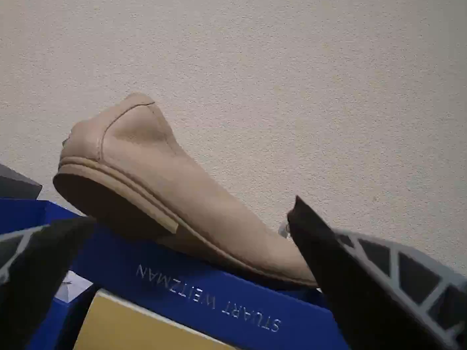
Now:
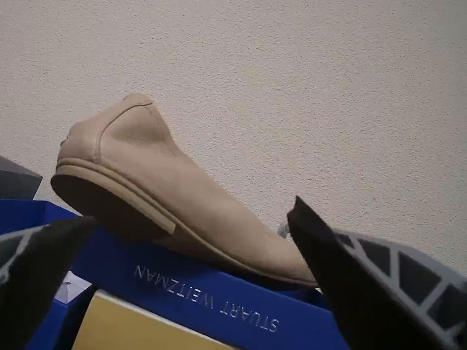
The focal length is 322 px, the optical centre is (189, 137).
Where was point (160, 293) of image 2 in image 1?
[162, 292]
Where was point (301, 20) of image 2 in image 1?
[301, 20]
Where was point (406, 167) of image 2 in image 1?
[406, 168]
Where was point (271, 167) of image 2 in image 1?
[272, 167]
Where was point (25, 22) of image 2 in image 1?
[25, 22]
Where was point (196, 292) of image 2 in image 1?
[198, 292]
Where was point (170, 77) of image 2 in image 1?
[170, 77]
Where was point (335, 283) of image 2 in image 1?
on the gripper
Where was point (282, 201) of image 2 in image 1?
[282, 201]
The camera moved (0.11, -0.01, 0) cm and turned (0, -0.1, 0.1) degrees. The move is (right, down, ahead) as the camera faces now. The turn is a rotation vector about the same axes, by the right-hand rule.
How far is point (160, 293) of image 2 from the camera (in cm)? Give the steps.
Same point in image 1: (162, 292)
Lens distortion: too large to triangulate
Depth: about 16.5 cm
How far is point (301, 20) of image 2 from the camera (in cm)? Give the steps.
Same point in image 1: (301, 20)
Lens distortion: small
Without the rotation = (301, 20) rotated by (0, 0.1, -0.1) degrees = (301, 20)
Parallax in x = 301 - 301 = 0 px, too small to triangulate
Depth: about 55.7 cm
